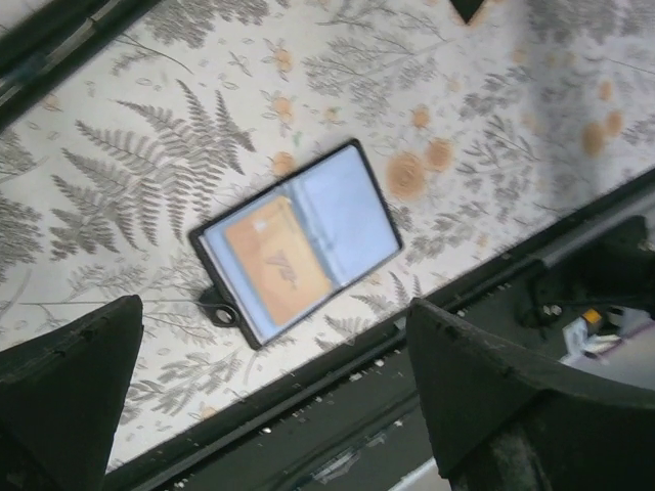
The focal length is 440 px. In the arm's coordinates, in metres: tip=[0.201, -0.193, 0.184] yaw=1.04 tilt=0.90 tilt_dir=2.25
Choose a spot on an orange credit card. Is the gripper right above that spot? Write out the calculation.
Orange credit card: pixel (267, 239)
Where the gripper would land: (173, 264)
Error right in the picture ≈ 0.068 m
Error up in the picture ≈ 0.017 m
Picture right, in the arm's axes = (cos(yaw), sin(yaw)) = (cos(1.04), sin(1.04)) = (0.506, 0.862)
Picture up, in the arm's axes = (-sin(yaw), cos(yaw)) = (-0.862, 0.506)
Move = error right · picture right + error up · picture up = 0.068 · (0.506, 0.862) + 0.017 · (-0.862, 0.506) = (0.020, 0.067) m
New position = tip + move = (0.201, -0.193) + (0.020, 0.067) = (0.221, -0.126) m
Length of the move = √(0.020² + 0.067²) = 0.070 m
Lined up (within 0.02 m)? 0.070 ≥ 0.02, so no
